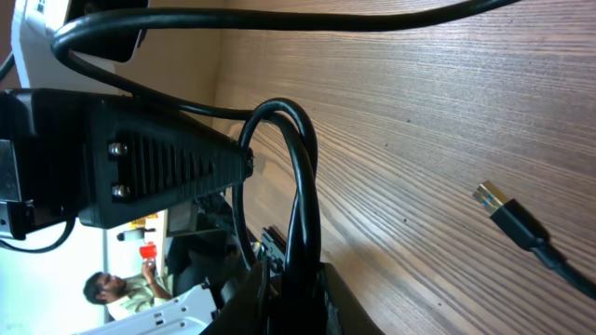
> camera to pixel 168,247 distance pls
227.1 cm.
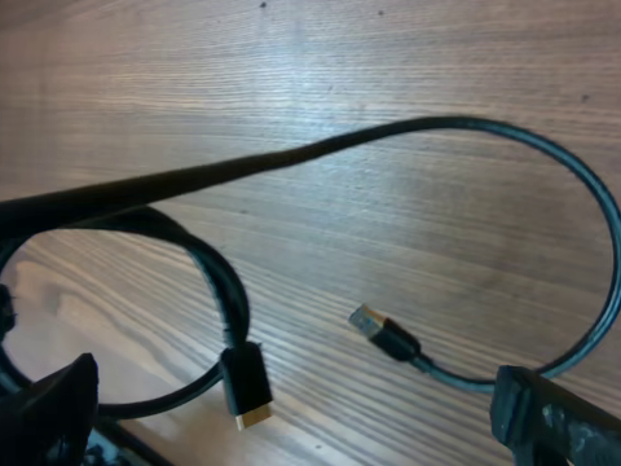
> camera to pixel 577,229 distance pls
23.1 cm.
